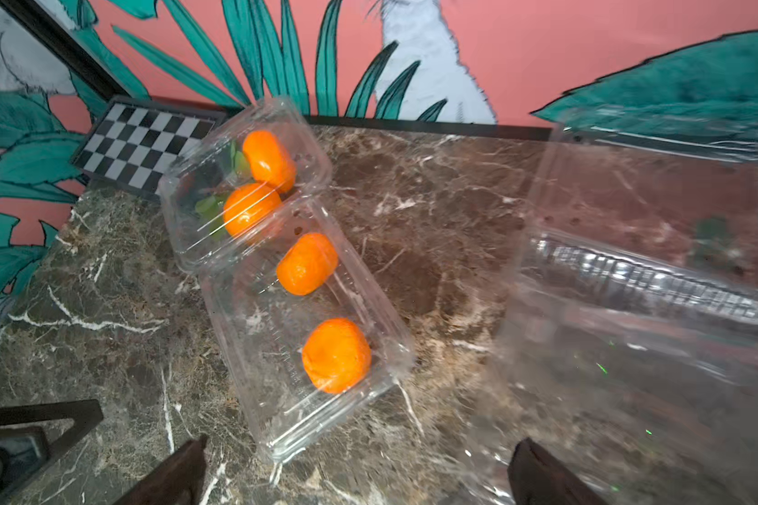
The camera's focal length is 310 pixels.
Query: In the real world, how wide is the small round orange @ (x=336, y=353), in inches?
Result: about 2.1 inches
Query: Report the depth value at the small round orange @ (x=336, y=353). Report lengths in inches.
Result: about 9.5 inches
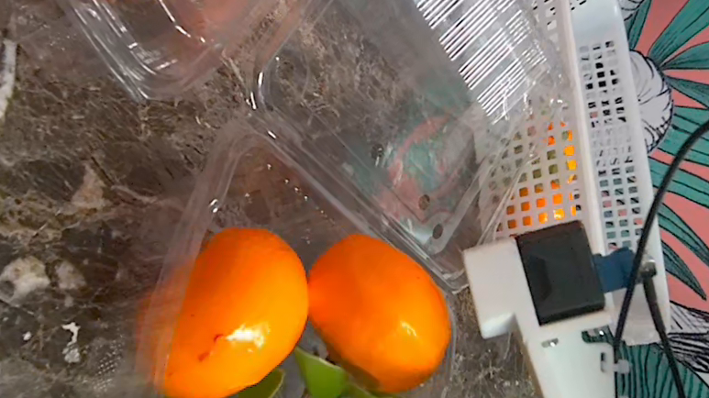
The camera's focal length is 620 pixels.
Query: In the real world, how wide is the orange @ (x=380, y=310), in inches?
Result: about 2.2 inches
Query: Report the depth value at the orange @ (x=380, y=310). Report lengths in inches.
Result: about 8.4 inches
